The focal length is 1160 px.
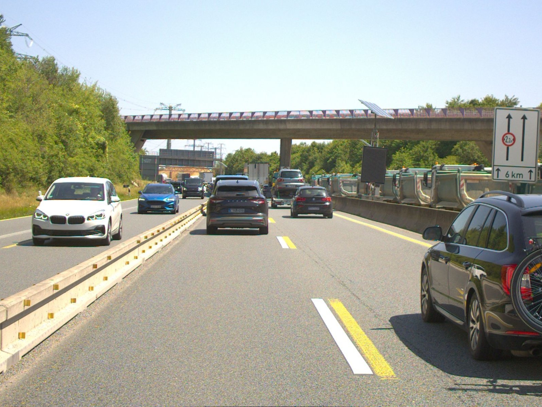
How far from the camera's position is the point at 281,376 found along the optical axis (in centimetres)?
922

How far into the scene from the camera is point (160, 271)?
19.4 m

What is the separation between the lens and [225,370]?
9.37 metres

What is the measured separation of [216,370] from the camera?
9.37 m

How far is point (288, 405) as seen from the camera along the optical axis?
314 inches

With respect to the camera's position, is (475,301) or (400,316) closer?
(475,301)

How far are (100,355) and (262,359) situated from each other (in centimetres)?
141

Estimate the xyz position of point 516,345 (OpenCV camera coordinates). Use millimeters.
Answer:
(1842, 1057, 8738)

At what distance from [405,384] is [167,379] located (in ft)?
5.98

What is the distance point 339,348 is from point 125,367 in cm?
227

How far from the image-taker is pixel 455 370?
31.3ft

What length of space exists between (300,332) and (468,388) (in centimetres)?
336

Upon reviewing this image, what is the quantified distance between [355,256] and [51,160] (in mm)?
50525

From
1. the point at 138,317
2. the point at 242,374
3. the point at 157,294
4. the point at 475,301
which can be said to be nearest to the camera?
the point at 242,374

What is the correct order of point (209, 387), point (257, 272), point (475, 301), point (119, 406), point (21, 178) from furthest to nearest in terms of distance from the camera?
point (21, 178), point (257, 272), point (475, 301), point (209, 387), point (119, 406)

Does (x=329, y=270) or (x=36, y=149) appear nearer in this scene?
(x=329, y=270)

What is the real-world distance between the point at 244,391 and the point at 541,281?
226 cm

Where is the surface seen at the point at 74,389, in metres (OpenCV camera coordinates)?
(-1.43, 1.35, 8.48)

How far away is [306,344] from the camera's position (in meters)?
10.9

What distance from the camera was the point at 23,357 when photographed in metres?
9.40

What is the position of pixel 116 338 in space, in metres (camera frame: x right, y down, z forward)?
(-1.50, 1.29, 11.23)

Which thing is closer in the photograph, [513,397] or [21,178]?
[513,397]

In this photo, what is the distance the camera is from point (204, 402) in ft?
26.4
